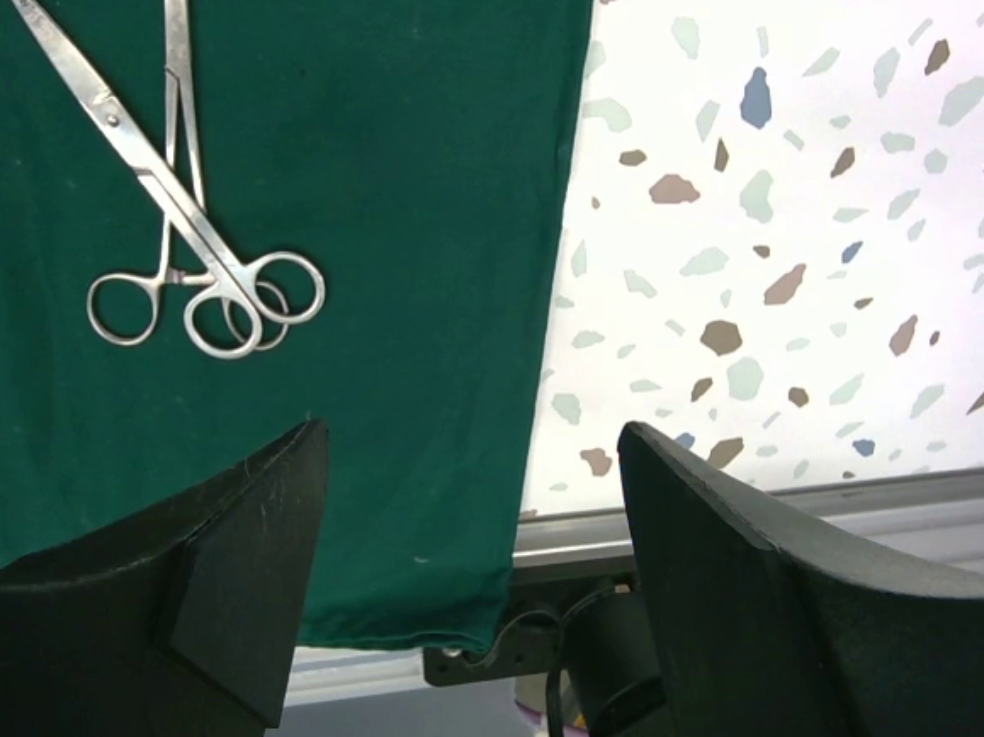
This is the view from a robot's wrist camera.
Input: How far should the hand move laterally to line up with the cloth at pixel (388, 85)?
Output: 1.2 in left
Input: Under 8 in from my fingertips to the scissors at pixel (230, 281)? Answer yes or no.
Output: yes
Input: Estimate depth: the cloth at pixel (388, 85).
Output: 8.8 in
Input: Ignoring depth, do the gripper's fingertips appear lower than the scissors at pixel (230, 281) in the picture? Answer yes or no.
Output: yes
